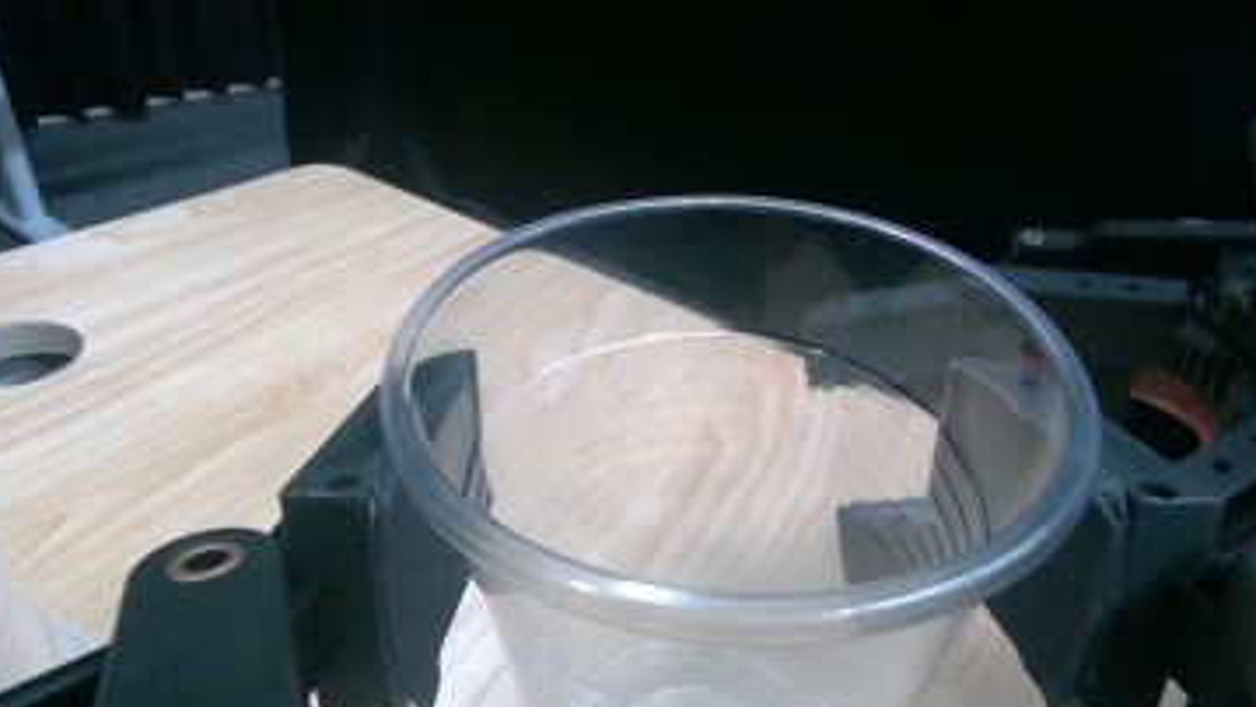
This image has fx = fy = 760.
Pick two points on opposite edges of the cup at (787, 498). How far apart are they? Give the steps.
True size ≈ 5.7 cm
Endpoints: (414, 498), (1086, 498)
Size in the image = 1086 − 414 = 672 px
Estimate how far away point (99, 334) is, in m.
0.344
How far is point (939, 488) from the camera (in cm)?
10.0
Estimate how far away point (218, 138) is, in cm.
197.9
